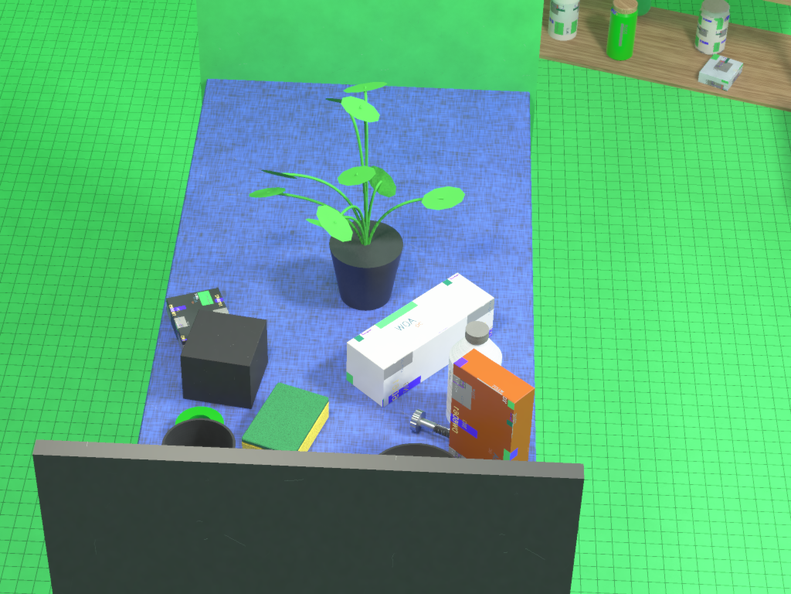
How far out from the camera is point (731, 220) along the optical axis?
4.066 m

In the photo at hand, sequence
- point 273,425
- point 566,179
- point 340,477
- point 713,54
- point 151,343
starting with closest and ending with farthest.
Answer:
point 340,477 → point 273,425 → point 151,343 → point 566,179 → point 713,54

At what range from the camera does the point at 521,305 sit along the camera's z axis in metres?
2.742

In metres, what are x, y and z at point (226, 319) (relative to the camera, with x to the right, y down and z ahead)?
(-0.221, 0.029, 2.592)

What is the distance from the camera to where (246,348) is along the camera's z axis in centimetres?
255.1

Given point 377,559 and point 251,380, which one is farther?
point 251,380

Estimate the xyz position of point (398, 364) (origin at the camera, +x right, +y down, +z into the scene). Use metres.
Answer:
(0.004, 0.087, 2.560)

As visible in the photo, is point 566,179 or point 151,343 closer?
point 151,343

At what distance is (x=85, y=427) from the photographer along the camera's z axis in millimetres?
3587

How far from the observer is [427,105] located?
3.085m

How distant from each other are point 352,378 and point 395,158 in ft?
1.611

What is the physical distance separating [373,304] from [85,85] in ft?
6.030

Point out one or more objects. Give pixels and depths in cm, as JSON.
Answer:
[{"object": "box", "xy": [489, 411], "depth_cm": 239.6}]

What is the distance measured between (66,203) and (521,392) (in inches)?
75.26

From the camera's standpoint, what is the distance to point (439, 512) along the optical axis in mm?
1933

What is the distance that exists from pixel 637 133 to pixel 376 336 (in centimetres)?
182.6

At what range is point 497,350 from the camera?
2504 millimetres

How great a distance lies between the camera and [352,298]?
8.898 ft
